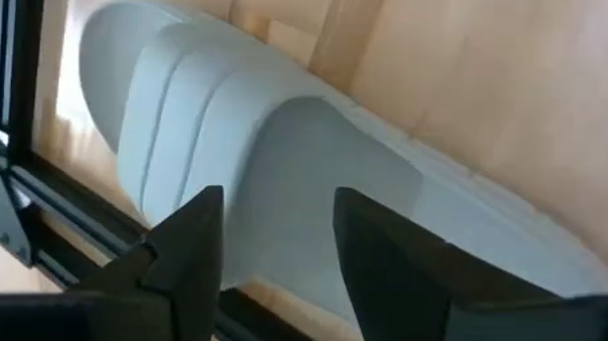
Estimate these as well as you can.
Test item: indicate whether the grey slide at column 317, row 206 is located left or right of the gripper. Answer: right
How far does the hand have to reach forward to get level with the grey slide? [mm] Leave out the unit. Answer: 74
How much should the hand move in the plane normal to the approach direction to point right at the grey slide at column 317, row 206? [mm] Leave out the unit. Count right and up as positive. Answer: [24, -43]
